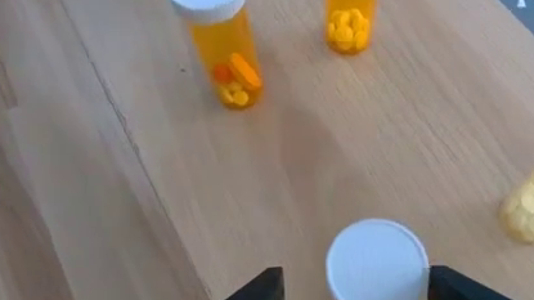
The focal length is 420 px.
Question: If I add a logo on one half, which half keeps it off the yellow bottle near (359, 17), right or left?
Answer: left

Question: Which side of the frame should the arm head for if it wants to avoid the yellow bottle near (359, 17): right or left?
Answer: left

